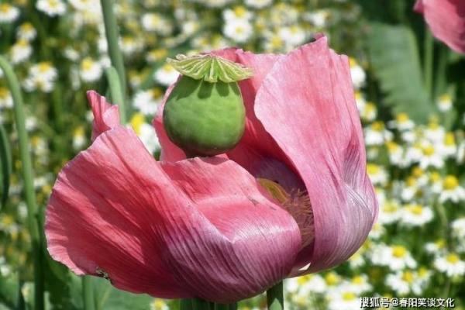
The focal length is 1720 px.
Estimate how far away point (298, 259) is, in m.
0.532
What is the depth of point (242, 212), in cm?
51.2
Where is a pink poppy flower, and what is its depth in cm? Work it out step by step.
Pixel: (225, 191)
Edge pixels: (50, 253), (362, 142)
Span in pixels = √((362 − 50)² + (253 − 142)²) = 331 px
Physical span ≈ 9.9 cm
Depth = focal length × physical span ÷ span in pixels = 1720 × 9.9 ÷ 331 = 51.4 cm
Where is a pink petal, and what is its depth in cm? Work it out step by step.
Pixel: (167, 224)
Edge pixels: (53, 196), (297, 252)
Span in pixels = √((297 − 53)² + (252 − 196)²) = 250 px
Physical span ≈ 7.4 cm
Depth = focal length × physical span ÷ span in pixels = 1720 × 7.4 ÷ 250 = 50.9 cm
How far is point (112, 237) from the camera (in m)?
0.516
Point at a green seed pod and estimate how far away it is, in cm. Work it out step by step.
Pixel: (205, 105)
Edge pixels: (201, 155), (211, 55)
Span in pixels = √((211 − 201)² + (155 − 55)²) = 100 px
Physical span ≈ 3.0 cm
Depth = focal length × physical span ÷ span in pixels = 1720 × 3.0 ÷ 100 = 51.6 cm
